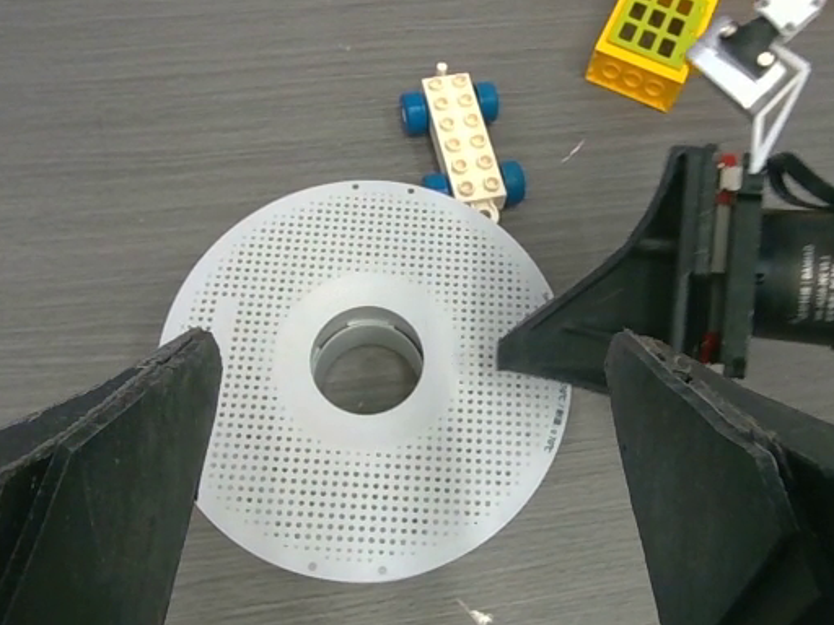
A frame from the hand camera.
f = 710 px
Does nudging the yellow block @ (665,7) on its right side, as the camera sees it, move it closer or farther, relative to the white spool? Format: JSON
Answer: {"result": "closer"}
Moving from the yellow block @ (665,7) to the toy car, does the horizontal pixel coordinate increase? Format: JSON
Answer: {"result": "no"}
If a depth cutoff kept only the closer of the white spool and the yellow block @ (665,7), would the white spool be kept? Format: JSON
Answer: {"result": "yes"}
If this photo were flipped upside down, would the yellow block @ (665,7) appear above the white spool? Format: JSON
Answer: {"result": "no"}
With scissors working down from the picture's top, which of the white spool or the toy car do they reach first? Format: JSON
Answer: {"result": "the toy car"}
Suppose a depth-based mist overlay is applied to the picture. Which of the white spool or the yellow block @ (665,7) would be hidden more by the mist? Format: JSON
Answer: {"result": "the yellow block"}
